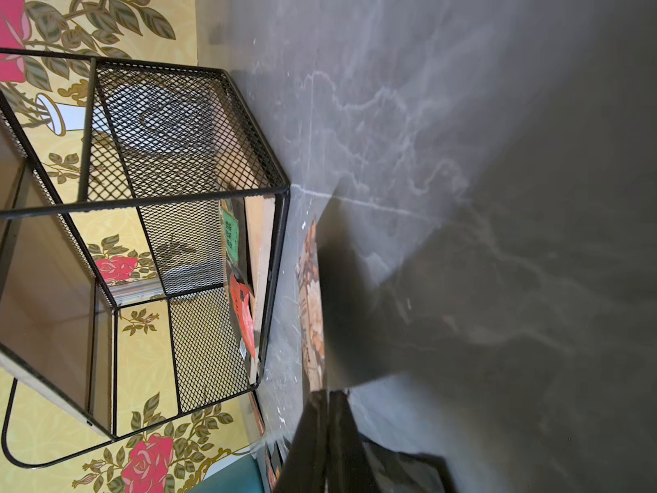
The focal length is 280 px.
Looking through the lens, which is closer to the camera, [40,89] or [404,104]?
[404,104]

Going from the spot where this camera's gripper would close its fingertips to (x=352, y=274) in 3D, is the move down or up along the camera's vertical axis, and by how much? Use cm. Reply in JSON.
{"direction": "up", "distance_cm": 4.0}

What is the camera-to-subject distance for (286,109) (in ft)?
0.474

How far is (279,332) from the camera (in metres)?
0.228

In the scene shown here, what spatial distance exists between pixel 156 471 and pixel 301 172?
33.54 inches

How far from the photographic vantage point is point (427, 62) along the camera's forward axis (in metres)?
0.068

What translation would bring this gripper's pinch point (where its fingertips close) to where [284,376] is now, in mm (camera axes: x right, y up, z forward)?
(-36, -54, 144)

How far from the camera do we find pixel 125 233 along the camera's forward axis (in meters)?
0.651

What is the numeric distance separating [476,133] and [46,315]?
295 millimetres

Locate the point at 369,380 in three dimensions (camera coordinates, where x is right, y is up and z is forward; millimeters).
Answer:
(17, -52, 116)

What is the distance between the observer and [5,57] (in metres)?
0.330

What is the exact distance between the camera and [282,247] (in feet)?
0.611

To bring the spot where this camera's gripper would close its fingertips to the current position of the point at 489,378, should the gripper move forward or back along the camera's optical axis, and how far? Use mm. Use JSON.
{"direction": "back", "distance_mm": 27}

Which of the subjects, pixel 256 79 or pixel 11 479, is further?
pixel 11 479

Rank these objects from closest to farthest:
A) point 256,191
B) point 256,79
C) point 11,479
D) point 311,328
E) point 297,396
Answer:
point 311,328, point 256,191, point 256,79, point 297,396, point 11,479

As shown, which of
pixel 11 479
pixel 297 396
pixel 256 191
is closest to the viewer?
pixel 256 191

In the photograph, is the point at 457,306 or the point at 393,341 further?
the point at 393,341

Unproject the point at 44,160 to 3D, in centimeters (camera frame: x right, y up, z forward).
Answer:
(-46.3, 13.1, 43.5)

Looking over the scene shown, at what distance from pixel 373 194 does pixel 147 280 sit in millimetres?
931

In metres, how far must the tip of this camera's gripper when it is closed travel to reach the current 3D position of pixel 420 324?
0.043

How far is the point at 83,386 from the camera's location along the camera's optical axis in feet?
0.789

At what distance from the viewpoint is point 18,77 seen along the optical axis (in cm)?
34.8

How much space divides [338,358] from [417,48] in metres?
0.120

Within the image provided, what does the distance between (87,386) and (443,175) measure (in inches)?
13.30

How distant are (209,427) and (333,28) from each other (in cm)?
88.3

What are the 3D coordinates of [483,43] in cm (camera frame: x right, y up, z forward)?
(3.1, 3.8, 5.7)

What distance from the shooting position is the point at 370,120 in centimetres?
8.9
